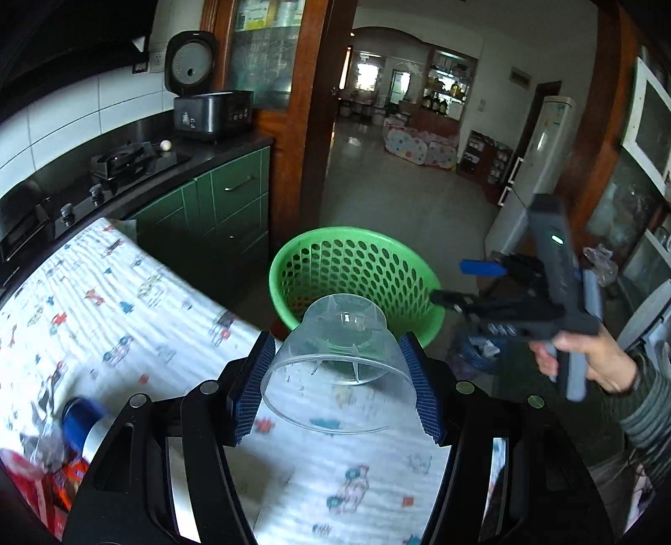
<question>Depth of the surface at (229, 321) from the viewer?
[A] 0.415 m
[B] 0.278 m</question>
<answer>[B] 0.278 m</answer>
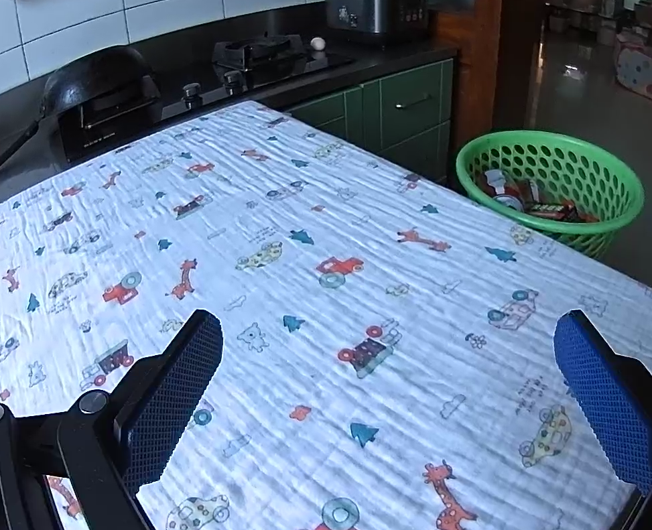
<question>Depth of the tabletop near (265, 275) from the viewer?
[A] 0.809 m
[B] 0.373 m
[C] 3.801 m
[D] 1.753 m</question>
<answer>[B] 0.373 m</answer>
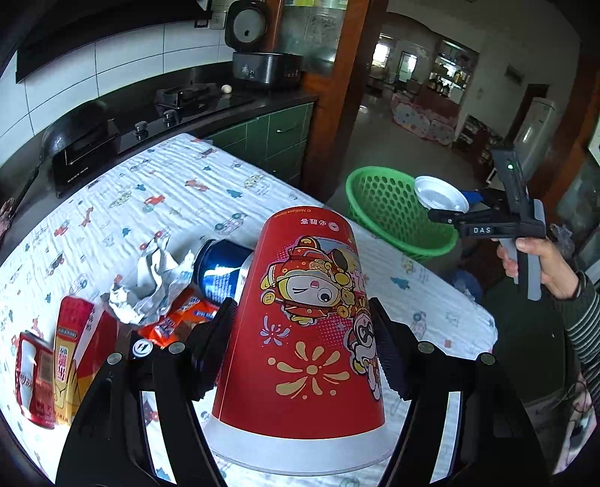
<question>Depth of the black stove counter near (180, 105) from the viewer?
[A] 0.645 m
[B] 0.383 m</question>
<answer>[A] 0.645 m</answer>
